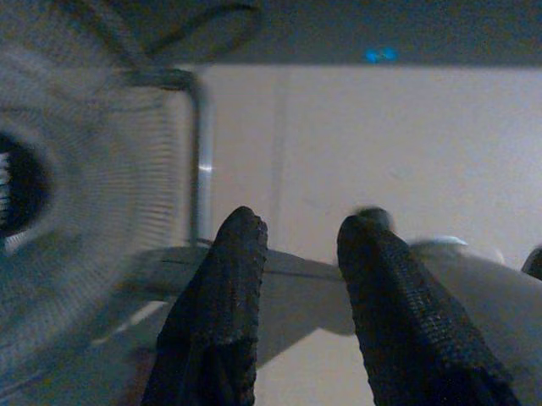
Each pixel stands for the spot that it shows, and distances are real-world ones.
The segment joining the spot at pixel (461, 336) and the spot at pixel (264, 134) has a length of 58 centimetres.
The estimated depth of the spot at pixel (367, 224) from the camera is 9 centimetres.
In the real scene, the spot at pixel (204, 339) and the spot at pixel (367, 224) are separated by 5 centimetres, point to point.
